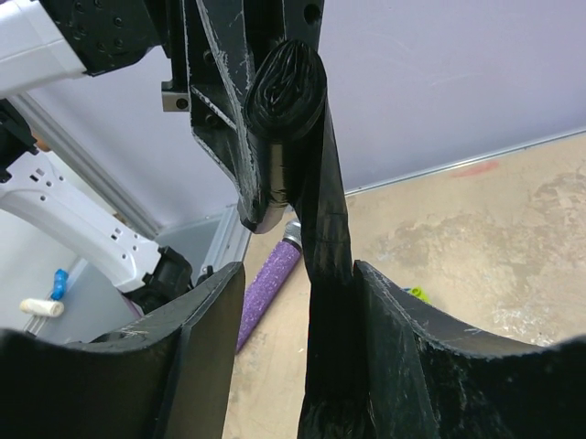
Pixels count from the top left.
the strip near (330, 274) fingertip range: 0.037 meters
